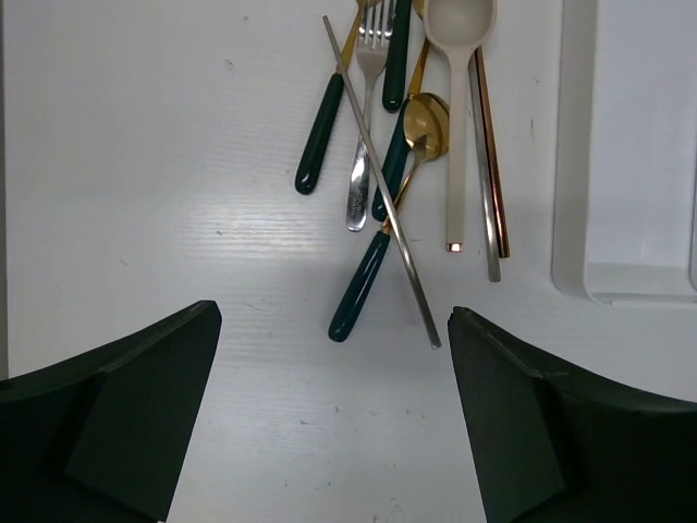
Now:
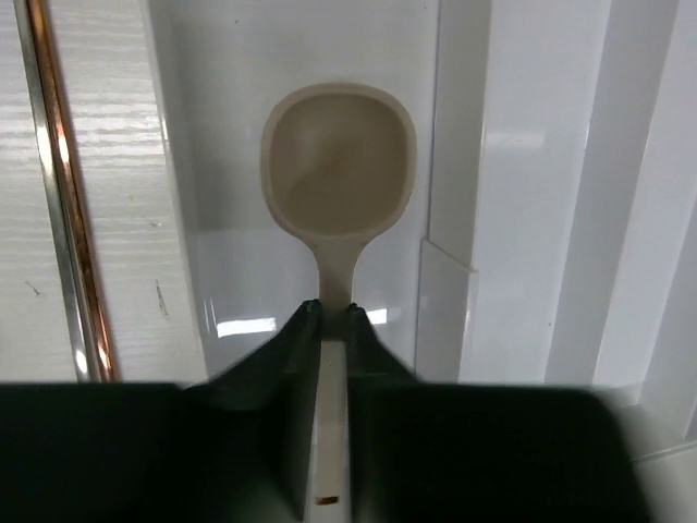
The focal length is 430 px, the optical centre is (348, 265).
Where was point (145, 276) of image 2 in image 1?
[529, 111]
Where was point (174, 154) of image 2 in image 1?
[559, 41]
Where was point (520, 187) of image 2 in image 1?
out of view
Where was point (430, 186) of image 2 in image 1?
out of view
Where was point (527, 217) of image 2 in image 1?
out of view
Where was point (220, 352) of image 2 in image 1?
[564, 168]
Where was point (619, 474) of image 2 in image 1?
on the gripper
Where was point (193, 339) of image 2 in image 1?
[547, 158]
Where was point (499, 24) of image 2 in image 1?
out of view
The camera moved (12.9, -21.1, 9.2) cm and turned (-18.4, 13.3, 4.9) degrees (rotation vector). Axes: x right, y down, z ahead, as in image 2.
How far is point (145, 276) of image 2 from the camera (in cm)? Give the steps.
Match in image 1: (529, 111)
Lens distortion: small
With the camera's turn undone = (529, 111) rotated by (18.4, -13.3, -4.9) degrees = (421, -67)
Parallax in y = -67 - 276 = -343 px
Pixels from centre = -67 - 265 = -332 px
Depth = (focal length × move down - pixels from centre × move ahead) / parallax = (430 × (-21.1) - (-332) × 9.2) / (-343) = (-9073 - (-3054.4)) / (-343) = -6018.6 / (-343) = 17.5 cm
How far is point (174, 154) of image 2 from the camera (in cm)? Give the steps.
Match in image 1: (559, 41)
Lens distortion: small
With the camera's turn undone = (559, 41) rotated by (18.4, -13.3, -4.9) degrees = (454, -163)
Parallax in y = -163 - 154 = -317 px
Pixels from centre = -163 - 265 = -428 px
Depth = (focal length × move down - pixels from centre × move ahead) / parallax = (430 × (-21.1) - (-428) × 9.2) / (-317) = (-9073 - (-3937.6)) / (-317) = -5135.4 / (-317) = 16.2 cm
